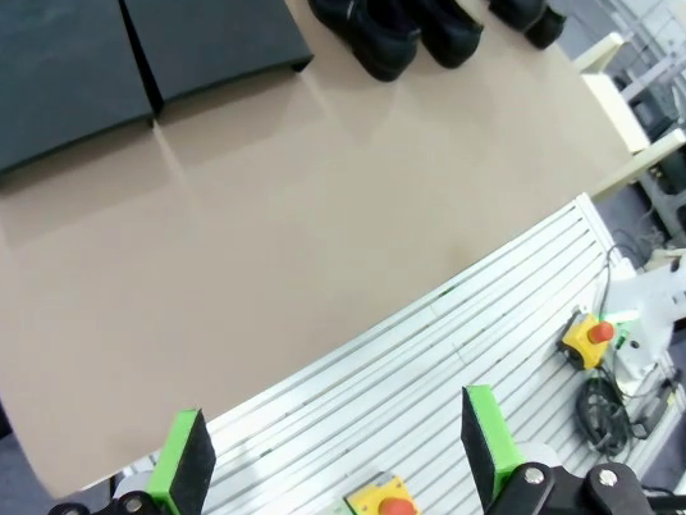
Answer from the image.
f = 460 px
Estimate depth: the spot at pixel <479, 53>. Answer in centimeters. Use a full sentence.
Measured from the camera, the spot at pixel <479, 53> is 81.0cm away.
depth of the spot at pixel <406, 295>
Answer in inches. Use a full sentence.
The camera sees the spot at pixel <406, 295> at a depth of 23.0in.
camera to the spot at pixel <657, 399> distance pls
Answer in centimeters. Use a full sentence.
The distance from the camera to the spot at pixel <657, 399> is 82.7cm.
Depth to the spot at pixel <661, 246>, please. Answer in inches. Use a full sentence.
The spot at pixel <661, 246> is at a depth of 85.8in.
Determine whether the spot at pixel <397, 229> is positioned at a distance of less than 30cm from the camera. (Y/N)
N
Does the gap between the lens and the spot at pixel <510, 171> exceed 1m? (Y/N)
N
